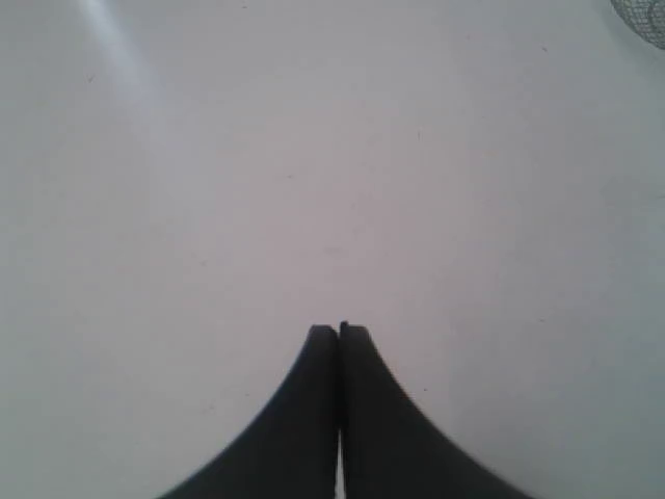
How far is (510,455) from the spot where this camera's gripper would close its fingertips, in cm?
11.9

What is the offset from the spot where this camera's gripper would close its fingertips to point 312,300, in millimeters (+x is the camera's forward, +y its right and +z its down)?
(139, -11, 6)

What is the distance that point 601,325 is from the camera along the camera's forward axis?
228mm

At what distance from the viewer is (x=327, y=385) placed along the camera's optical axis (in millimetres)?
88

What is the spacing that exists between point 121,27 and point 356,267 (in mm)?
372

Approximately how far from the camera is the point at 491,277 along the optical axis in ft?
0.828

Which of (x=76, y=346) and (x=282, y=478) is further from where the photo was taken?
(x=76, y=346)

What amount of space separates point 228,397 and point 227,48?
1.023 ft

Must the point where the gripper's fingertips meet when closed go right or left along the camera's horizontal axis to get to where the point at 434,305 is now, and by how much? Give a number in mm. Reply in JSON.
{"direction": "right", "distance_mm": 49}

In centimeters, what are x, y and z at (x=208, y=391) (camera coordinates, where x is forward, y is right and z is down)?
(23.5, -5.6, 7.5)

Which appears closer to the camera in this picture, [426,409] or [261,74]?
[426,409]

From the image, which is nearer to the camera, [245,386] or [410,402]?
[410,402]

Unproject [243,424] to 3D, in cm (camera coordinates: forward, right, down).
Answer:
(22.4, -3.8, 8.6)

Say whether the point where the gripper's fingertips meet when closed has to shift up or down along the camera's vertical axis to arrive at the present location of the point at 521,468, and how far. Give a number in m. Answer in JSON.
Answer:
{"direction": "down", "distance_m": 0.060}

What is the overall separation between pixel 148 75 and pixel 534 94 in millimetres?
302

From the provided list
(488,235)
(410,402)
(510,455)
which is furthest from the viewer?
(488,235)

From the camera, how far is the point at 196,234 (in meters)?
0.301

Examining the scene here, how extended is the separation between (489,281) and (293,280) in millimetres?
99

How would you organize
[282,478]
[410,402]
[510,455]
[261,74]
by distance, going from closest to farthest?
1. [282,478]
2. [410,402]
3. [510,455]
4. [261,74]

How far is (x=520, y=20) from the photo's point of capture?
1.317 feet

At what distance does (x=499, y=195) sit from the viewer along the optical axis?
0.939 feet

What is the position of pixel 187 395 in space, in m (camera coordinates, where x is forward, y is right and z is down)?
(0.236, -0.066, 0.077)

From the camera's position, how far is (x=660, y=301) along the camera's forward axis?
9.08 inches

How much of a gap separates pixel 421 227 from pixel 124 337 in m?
0.165

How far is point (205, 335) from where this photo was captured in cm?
25.5

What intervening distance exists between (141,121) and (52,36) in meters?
0.194

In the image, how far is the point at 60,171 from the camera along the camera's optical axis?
36.0cm
